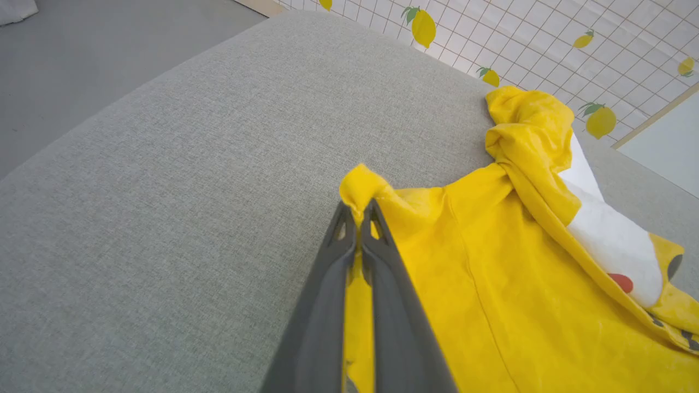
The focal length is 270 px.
Work out how far pixel x=207, y=95 is from the camera's viewpoint.
(A) 24.1 cm
(B) 66.9 cm
(C) 47.6 cm
(D) 33.9 cm
A

If I'm looking through this camera, how far away is pixel x=145, y=355?
(A) 8.5 cm
(B) 13.3 cm
B

How much is the distance from pixel x=495, y=380 to pixel x=207, y=95?
(A) 54.3 cm
(B) 30.0 cm
B

Depth of pixel x=250, y=354 from the viewer?
(A) 14.0 cm
(B) 10.0 cm
A

How far is pixel x=172, y=132 from me, looking through this camera?
(A) 12.1 cm
(B) 21.0 cm
(C) 36.5 cm
B

From where the camera stands, is pixel x=384, y=95 or pixel x=495, y=380 closer?
(A) pixel x=495, y=380
(B) pixel x=384, y=95
A

how far away is pixel x=82, y=349 from the camera in this shot
(A) 8.7 cm
(B) 12.9 cm
(C) 5.9 cm
(D) 19.0 cm
B

